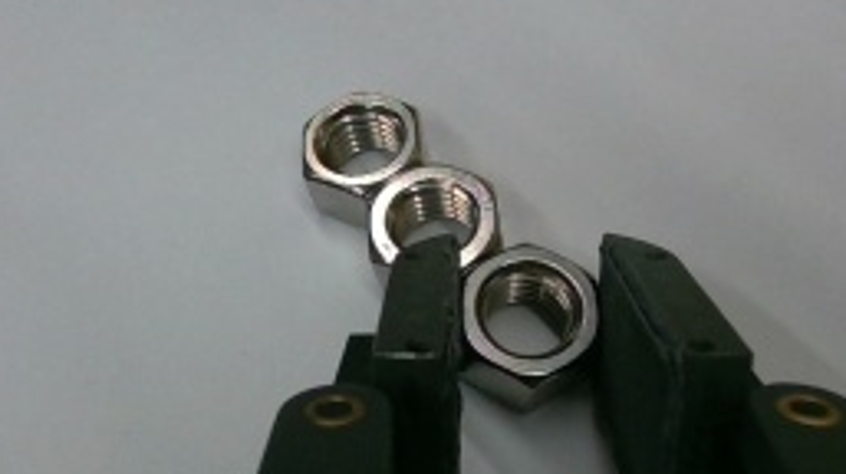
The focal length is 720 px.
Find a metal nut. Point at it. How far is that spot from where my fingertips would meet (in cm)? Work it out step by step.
Where the fingertips would meet: pixel (526, 294), depth ≈ 11.2 cm
Metal nut: pixel (439, 195), depth ≈ 10.2 cm
Forward = object depth - fingertip depth = 10.2 - 11.2 = -1.0 cm
Right of the fingertips ≈ -1.3 cm
Down from the fingertips ≈ -1.5 cm
Total distance = sqrt(forward^2 + right^2 + down^2) = sqrt((-1.0)^2 + (-1.3)^2 + (-1.5)^2) = 2.2 cm
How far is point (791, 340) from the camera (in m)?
0.108
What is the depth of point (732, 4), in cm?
14.3
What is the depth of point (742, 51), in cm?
13.7
